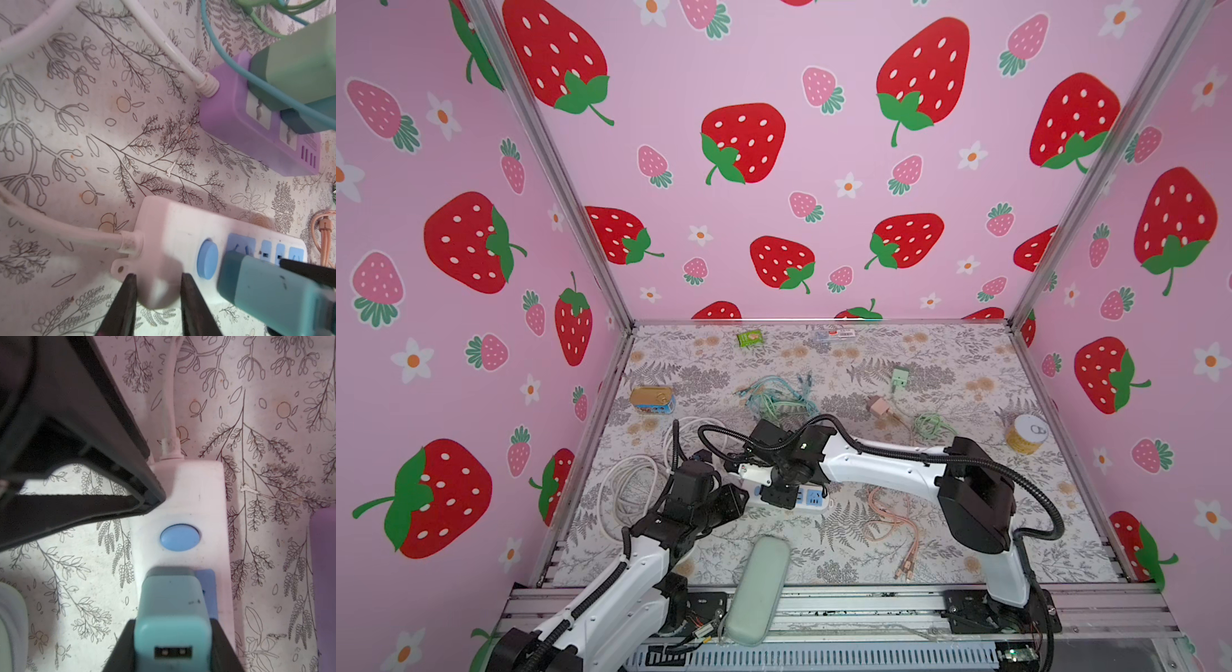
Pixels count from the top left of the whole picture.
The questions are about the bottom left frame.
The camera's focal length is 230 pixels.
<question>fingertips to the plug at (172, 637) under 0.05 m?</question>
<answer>yes</answer>
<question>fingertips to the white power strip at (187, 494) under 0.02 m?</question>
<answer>no</answer>
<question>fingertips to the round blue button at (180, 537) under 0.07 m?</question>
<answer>yes</answer>
